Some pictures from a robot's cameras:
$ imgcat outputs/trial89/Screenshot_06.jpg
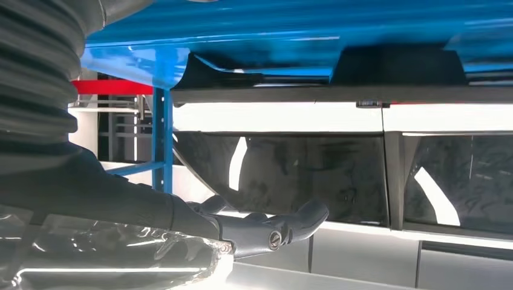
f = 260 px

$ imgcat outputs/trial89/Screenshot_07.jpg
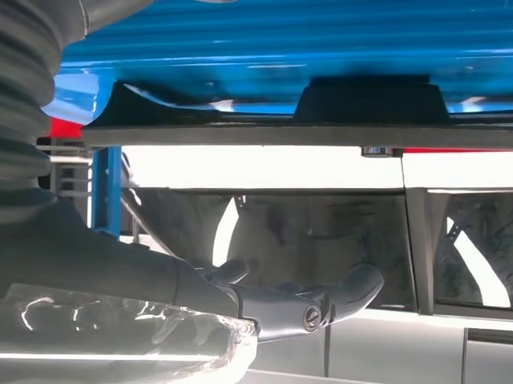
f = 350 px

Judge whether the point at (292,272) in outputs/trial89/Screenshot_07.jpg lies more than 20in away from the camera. Yes
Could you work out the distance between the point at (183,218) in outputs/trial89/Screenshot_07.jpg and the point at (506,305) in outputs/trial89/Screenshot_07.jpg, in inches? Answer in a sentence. Between the point at (183,218) in outputs/trial89/Screenshot_07.jpg and the point at (506,305) in outputs/trial89/Screenshot_07.jpg, the distance is 23.5in.
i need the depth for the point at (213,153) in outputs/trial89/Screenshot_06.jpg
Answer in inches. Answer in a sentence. The depth of the point at (213,153) in outputs/trial89/Screenshot_06.jpg is 25.1in.
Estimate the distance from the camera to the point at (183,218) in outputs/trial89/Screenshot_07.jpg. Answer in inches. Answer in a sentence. The z-distance from the camera to the point at (183,218) in outputs/trial89/Screenshot_07.jpg is 25.4in.
